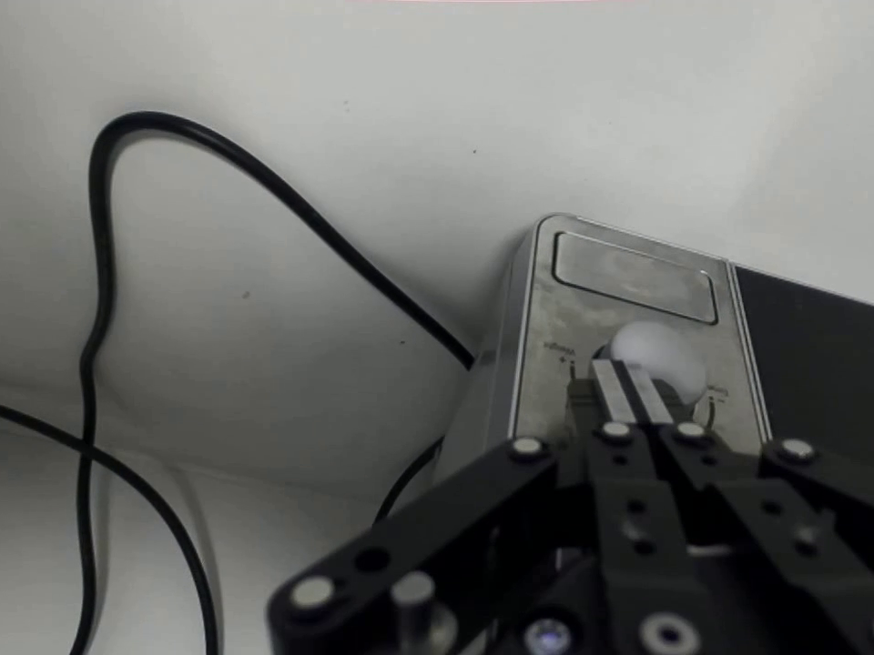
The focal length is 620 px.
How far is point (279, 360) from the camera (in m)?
0.348
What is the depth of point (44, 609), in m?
0.375
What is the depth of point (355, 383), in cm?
35.4
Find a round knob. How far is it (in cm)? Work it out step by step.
Position in the image: (646, 344)
Endpoints: (619, 330), (706, 383)
Size in the image = sqrt((706 - 619)^2 + (383 - 330)^2) = 102 px
Real size ≈ 2.9 cm
Depth = focal length * real size / size in the image = 620 * 2.9 / 102 = 17.6 cm
